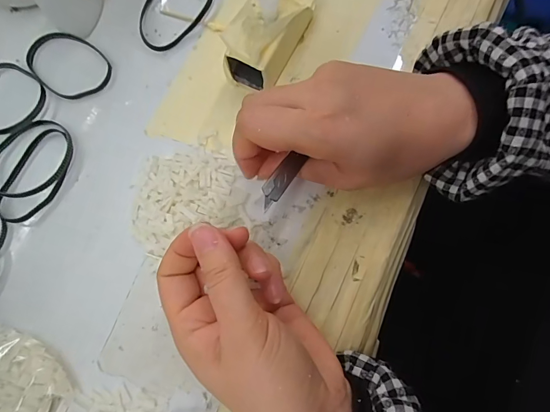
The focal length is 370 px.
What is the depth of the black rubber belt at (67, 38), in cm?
27.8
